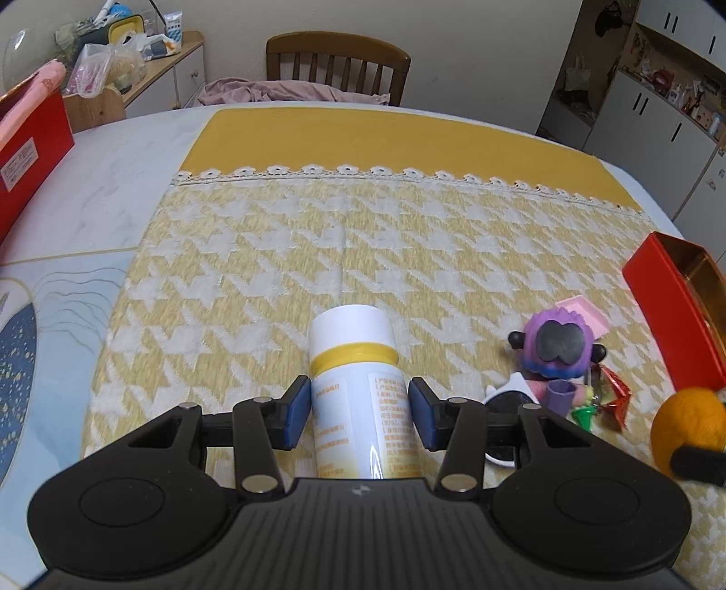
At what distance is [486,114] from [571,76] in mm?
2083

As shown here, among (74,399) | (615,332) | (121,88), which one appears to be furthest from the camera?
(121,88)

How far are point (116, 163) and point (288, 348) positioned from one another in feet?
1.15

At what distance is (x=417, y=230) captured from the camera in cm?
28.4

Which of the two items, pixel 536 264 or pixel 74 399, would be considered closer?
pixel 74 399

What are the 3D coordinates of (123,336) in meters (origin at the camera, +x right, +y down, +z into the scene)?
(-0.161, 0.023, 0.190)

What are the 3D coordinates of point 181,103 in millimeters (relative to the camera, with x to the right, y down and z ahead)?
(-450, -504, 664)

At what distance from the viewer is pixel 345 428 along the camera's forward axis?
0.394ft

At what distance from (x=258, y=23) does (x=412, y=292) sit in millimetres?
1039

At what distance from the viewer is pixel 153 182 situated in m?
0.29

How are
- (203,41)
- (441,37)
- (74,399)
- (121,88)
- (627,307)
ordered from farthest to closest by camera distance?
(441,37) → (203,41) → (121,88) → (627,307) → (74,399)

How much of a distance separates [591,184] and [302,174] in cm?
43.6

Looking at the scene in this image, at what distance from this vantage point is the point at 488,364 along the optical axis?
0.703 ft

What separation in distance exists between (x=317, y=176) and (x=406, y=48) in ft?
3.05

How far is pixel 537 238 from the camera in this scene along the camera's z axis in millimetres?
305

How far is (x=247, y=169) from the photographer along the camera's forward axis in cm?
31.3

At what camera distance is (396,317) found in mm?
228

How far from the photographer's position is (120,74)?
39.1cm

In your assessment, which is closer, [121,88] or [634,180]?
[121,88]

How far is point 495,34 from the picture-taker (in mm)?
830

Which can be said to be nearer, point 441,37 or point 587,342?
point 587,342

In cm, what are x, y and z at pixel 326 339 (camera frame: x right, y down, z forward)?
(-1.5, 1.6, 14.9)

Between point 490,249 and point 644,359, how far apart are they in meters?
0.19
